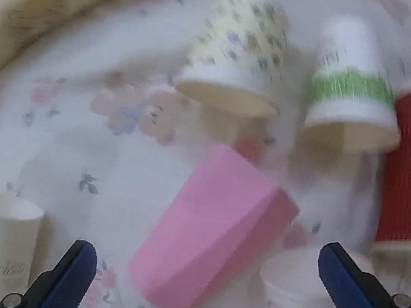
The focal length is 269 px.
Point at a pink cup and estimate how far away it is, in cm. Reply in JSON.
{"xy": [212, 228], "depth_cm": 13.4}
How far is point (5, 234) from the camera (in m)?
0.137
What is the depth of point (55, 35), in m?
0.202
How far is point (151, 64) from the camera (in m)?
0.198
